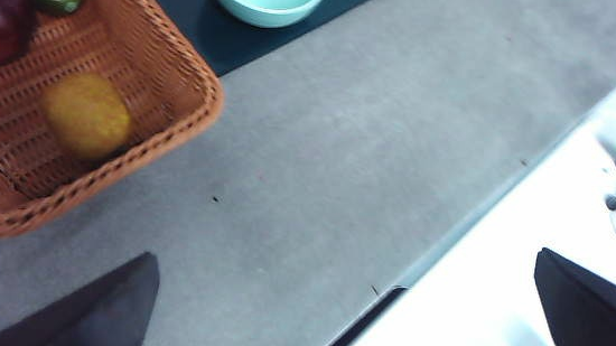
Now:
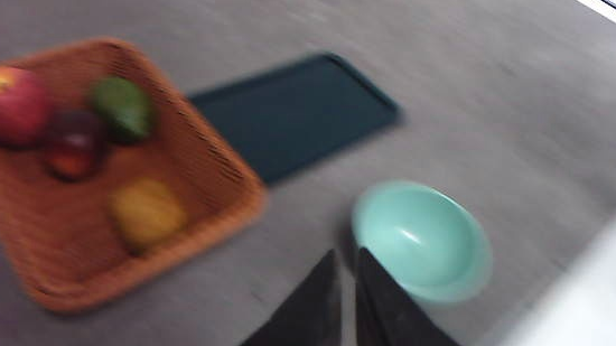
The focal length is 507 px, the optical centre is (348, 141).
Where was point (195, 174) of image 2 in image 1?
[143, 59]
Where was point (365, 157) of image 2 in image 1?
[339, 36]
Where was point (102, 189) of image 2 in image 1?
[35, 73]
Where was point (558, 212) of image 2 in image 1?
[534, 106]
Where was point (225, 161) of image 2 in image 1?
[177, 54]
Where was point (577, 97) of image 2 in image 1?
out of view
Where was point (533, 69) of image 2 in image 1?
out of view
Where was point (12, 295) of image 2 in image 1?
out of view
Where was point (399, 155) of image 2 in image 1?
[376, 34]
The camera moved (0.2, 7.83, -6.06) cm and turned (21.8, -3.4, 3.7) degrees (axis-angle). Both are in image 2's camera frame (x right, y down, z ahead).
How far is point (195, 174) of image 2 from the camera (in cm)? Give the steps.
In image 1: (143, 59)
Lens distortion: small
Corrected for the turn = (143, 59) rotated by (-21.8, 3.4, -3.7) degrees = (176, 267)
Disparity in y = 267 - 174 = 93 px
Pixels from centre = 267 - 141 = 126 px
Depth = (focal length · move down - pixels from centre · move ahead) / disparity = (507 · 7.83 - 126 · (-6.06)) / 93 = (3969.81 - (-763.56)) / 93 = 4733.37 / 93 = 50.9 cm
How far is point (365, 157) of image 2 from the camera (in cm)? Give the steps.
In image 1: (339, 36)
Lens distortion: small
Corrected for the turn = (339, 36) rotated by (-21.8, 3.4, -3.7) degrees = (369, 231)
Disparity in y = 231 - 157 = 74 px
Pixels from centre = 231 - 141 = 90 px
Depth = (focal length · move down - pixels from centre · move ahead) / disparity = (507 · 7.83 - 90 · (-6.06)) / 74 = (3969.81 - (-545.4)) / 74 = 4515.21 / 74 = 61.0 cm
